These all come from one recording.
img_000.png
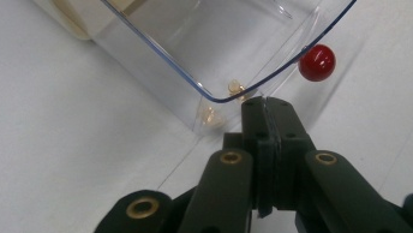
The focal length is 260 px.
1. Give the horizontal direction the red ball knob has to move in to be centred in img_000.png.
left
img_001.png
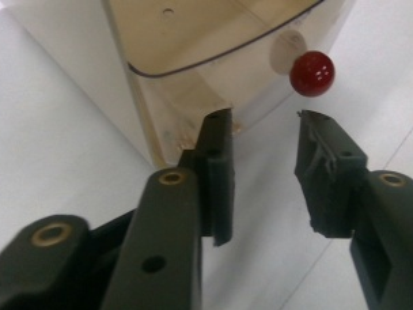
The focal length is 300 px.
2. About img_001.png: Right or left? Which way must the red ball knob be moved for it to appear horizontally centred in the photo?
left
